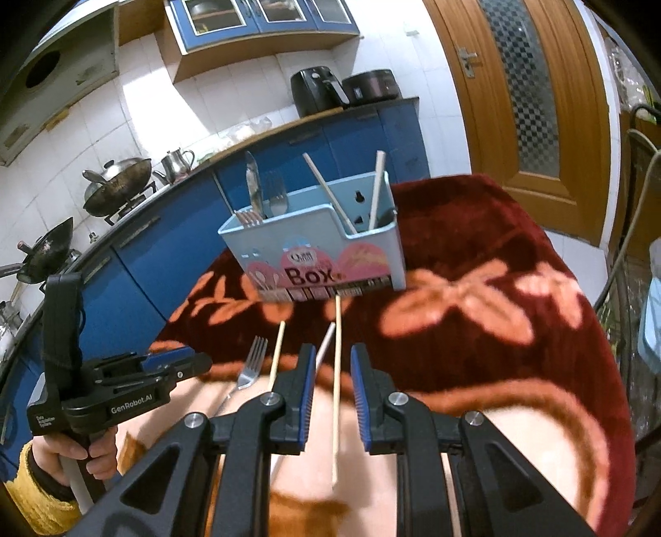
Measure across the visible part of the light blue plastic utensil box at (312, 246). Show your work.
True span ≈ 12.7 cm
Edges: (300, 190), (324, 299)
Span in the image = √((324 - 300)² + (299 - 190)²) = 112 px
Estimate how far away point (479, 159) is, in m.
1.133
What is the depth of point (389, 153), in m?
1.141
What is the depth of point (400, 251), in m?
0.249
